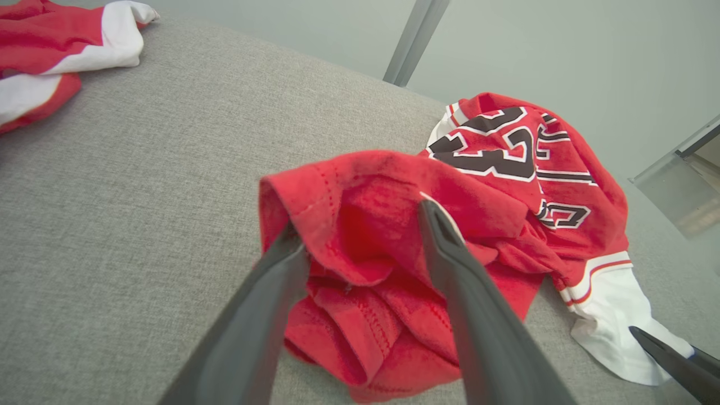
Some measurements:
[INFO] pixel (394, 124) distance from viewpoint: 288 millimeters
[INFO] camera depth of pixel (92, 62): 178 millimeters
[INFO] farther one between pixel (343, 85) and pixel (623, 390): Pixel (343, 85)
[INFO] pixel (152, 208) camera depth: 146 millimeters
[INFO] pixel (135, 190) camera range: 149 millimeters
[INFO] distance from camera to pixel (215, 283): 136 millimeters
